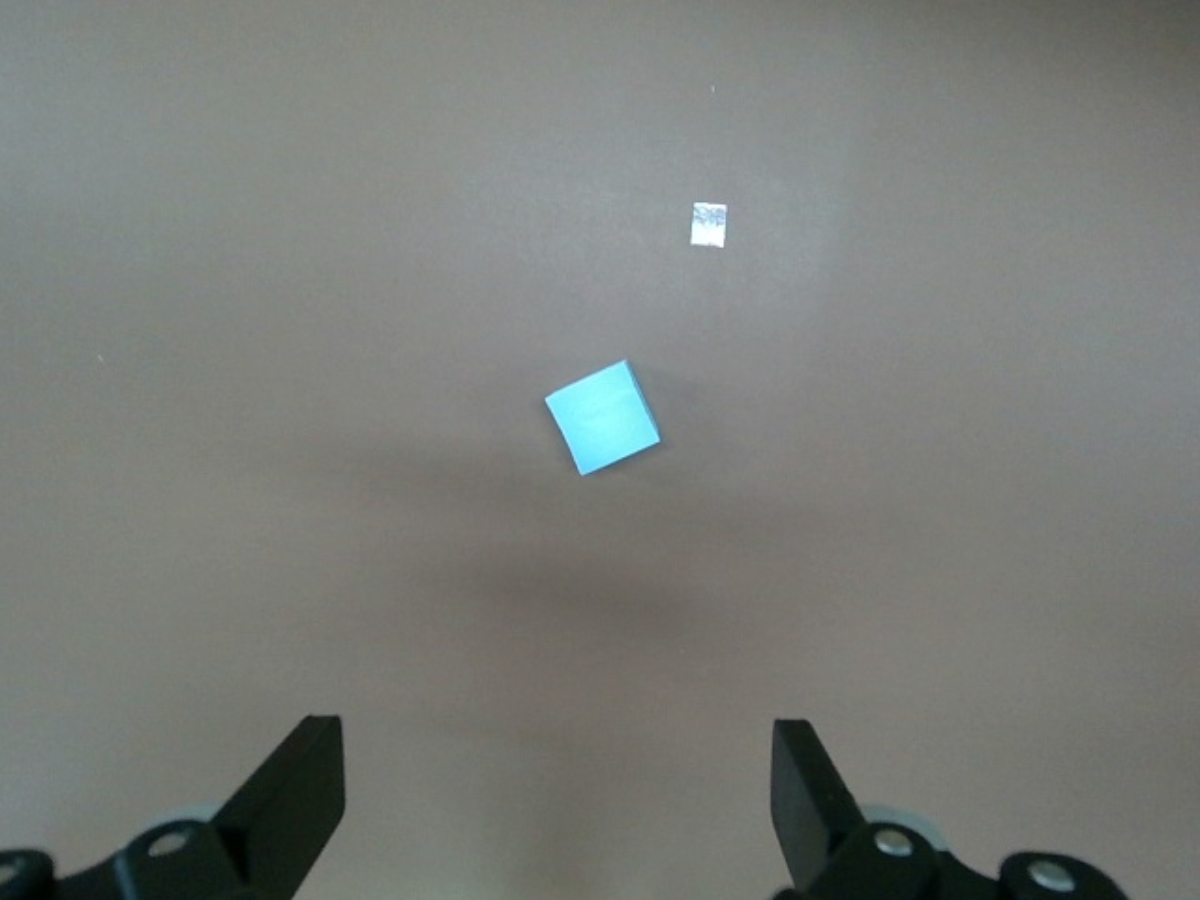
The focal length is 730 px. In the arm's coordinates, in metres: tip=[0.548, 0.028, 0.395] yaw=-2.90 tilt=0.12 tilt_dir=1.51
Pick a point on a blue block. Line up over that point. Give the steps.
Blue block: pixel (604, 417)
Going straight down, the gripper lands at: (608, 446)
Error right in the image: about -0.003 m
Error up in the image: about 0.021 m
Image right, in the arm's axes = (cos(yaw), sin(yaw)) = (cos(-2.90), sin(-2.90)) = (-0.971, -0.239)
Image up, in the arm's axes = (-sin(yaw), cos(yaw)) = (0.239, -0.971)
Move = error right * image right + error up * image up = -0.003 * (-0.971, -0.239) + 0.021 * (0.239, -0.971) = (0.008, -0.020) m
Goal = tip + move = (0.548, 0.028) + (0.008, -0.020) = (0.556, 0.008) m
Length of the move = sqrt(0.008^2 + (-0.020)^2) = 0.022 m
Lined up to begin with (within 0.02 m)? 0.022 >= 0.02, so no
